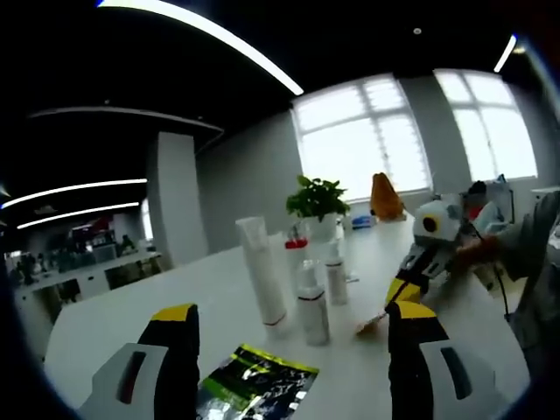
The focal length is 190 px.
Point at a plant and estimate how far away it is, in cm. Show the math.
Position in the image: (316, 200)
Endpoints: (292, 195), (346, 204)
Apparent size = sqrt((346 - 292)^2 + (204 - 195)^2) = 55 px
True size ≈ 32.2 cm
Depth = focal length * true size / apparent size = 190 * 32.2 / 55 = 111.2 cm
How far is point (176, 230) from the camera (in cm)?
232.6
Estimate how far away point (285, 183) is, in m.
2.644
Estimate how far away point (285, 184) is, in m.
2.647
